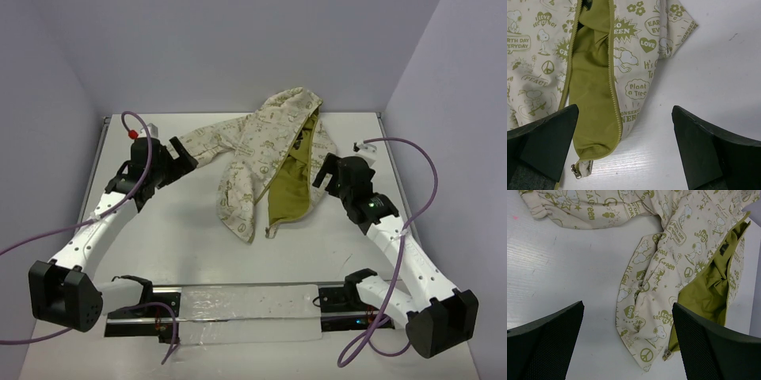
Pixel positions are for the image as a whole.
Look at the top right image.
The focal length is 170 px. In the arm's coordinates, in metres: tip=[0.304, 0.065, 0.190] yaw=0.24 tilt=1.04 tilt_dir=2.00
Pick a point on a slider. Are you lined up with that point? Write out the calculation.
Slider: pixel (576, 170)
Going straight down, the gripper lands at: (657, 109)
Error right in the image ≈ -0.160 m
Error up in the image ≈ -0.120 m
Image right, in the arm's axes = (cos(yaw), sin(yaw)) = (cos(0.24), sin(0.24)) = (0.971, 0.238)
Image up, in the arm's axes = (-sin(yaw), cos(yaw)) = (-0.238, 0.971)
Move = error right * image right + error up * image up = -0.160 * (0.971, 0.238) + (-0.120) * (-0.238, 0.971) = (-0.127, -0.155) m
Target = tip + move = (0.304, 0.065) + (-0.127, -0.155) = (0.177, -0.090) m
Distance to move = sqrt((-0.127)^2 + (-0.155)^2) = 0.200 m
Lined up (within 0.02 m)? 0.200 >= 0.02, so no
